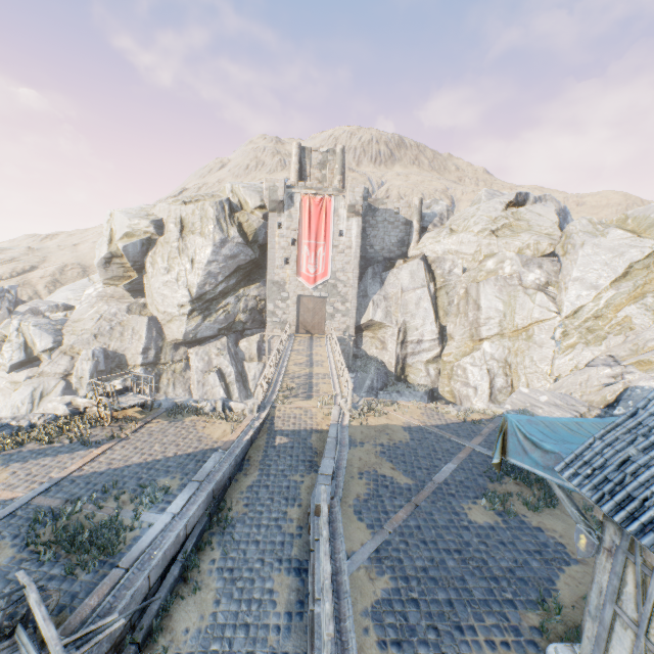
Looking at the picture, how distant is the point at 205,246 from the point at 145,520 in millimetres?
27763

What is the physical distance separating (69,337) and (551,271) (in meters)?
43.4

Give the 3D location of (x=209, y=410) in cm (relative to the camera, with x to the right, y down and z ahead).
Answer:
(-521, 371, 1456)

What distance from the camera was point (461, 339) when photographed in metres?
29.1

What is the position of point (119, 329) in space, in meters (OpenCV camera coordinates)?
(-20.93, 0.26, 32.91)

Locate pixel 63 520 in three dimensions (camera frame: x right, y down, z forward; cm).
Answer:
(-662, 487, 823)

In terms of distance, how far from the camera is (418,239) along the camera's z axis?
3475cm

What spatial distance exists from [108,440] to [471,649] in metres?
12.3

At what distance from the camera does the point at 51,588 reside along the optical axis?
18.4 ft

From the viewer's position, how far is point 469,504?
959cm

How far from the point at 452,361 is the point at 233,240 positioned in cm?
2374

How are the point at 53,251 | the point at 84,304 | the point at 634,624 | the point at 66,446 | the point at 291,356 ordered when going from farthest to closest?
the point at 53,251, the point at 84,304, the point at 291,356, the point at 66,446, the point at 634,624

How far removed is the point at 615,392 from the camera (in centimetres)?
1684

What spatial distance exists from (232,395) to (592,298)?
1179 inches

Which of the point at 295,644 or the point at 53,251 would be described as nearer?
the point at 295,644

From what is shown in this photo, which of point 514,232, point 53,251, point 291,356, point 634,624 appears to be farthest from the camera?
point 53,251

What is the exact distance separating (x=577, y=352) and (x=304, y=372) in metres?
18.1

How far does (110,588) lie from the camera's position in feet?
21.1

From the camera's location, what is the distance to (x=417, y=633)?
6051 mm

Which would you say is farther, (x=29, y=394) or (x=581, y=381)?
(x=29, y=394)

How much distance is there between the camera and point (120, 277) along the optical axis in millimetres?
36281

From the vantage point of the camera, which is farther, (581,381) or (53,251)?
(53,251)

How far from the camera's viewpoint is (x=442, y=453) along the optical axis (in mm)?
12336
